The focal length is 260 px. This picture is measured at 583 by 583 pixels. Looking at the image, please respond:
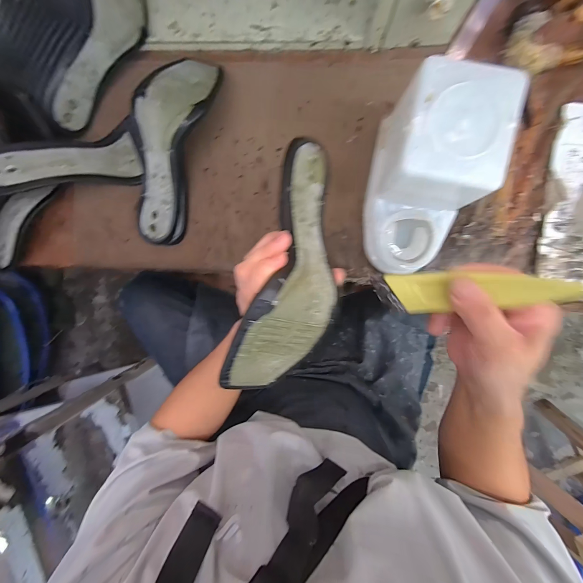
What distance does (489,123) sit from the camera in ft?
0.795

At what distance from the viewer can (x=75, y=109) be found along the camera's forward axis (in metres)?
0.341

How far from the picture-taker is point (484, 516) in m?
0.276

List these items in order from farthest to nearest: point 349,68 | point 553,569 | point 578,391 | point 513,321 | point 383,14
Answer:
1. point 578,391
2. point 349,68
3. point 383,14
4. point 553,569
5. point 513,321

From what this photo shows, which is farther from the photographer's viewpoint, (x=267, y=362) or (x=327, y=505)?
(x=327, y=505)

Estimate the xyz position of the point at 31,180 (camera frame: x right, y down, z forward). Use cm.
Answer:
(-31.3, -13.4, 31.7)

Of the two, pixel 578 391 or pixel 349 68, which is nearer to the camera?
pixel 349 68

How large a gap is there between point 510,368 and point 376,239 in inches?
7.83

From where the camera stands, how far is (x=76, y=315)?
1.089m

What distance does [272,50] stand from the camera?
35.2 centimetres

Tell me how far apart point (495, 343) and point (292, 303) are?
0.483 ft

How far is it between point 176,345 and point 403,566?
42.4 centimetres

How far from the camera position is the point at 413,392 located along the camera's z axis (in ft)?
1.654

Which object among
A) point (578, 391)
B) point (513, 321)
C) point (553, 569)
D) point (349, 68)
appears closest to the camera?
point (513, 321)

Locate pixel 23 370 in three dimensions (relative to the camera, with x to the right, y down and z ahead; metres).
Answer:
(-0.915, 0.270, 0.899)

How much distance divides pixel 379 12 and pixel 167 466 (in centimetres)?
56.3

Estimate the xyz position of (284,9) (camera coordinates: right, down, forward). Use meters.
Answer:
(-0.009, -0.366, 0.343)

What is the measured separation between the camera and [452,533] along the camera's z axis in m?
0.231

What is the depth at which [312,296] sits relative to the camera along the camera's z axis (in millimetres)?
216

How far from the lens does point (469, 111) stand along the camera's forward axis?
0.795 feet

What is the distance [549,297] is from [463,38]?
1.222ft

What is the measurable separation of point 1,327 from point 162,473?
3.247ft
